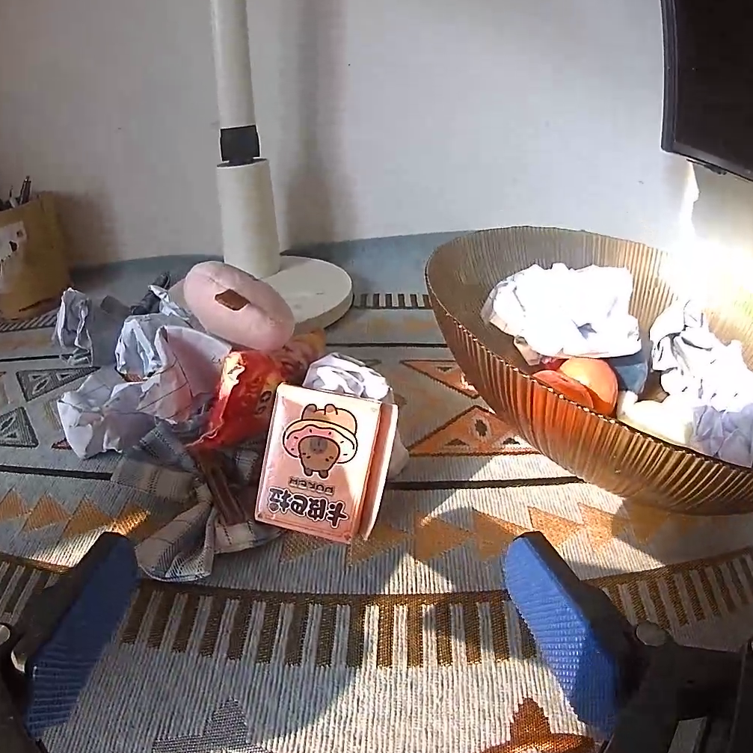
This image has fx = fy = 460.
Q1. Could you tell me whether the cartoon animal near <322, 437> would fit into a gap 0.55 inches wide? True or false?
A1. False.

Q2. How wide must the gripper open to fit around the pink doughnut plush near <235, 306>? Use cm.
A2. 2.9 centimetres.

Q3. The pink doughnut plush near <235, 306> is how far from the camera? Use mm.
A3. 182 millimetres.

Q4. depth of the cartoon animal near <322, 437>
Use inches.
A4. 6.8 inches.

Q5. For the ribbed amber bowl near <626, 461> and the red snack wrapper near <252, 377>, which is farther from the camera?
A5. The red snack wrapper.

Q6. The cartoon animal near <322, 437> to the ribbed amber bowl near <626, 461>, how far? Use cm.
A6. 11.0 centimetres.

